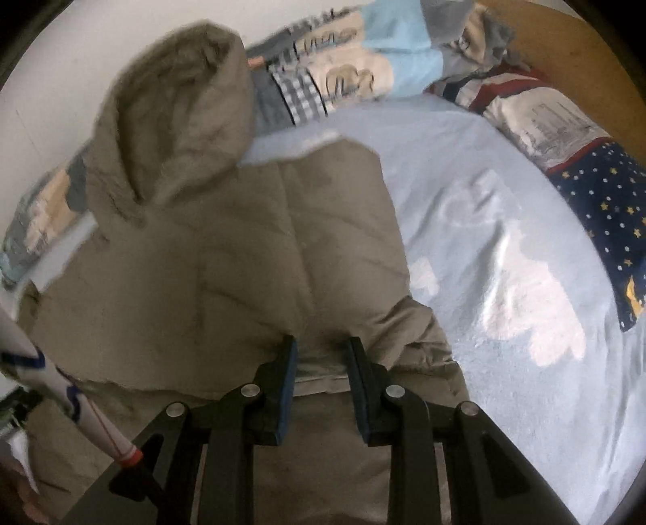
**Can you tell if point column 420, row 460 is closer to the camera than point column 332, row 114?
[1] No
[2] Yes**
2

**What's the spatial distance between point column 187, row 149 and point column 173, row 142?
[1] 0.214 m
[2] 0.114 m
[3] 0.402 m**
2

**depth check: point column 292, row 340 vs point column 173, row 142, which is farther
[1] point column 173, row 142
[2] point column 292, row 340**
1

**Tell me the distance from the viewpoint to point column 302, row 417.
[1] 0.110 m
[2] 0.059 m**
1

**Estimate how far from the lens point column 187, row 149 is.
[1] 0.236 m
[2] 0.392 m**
1

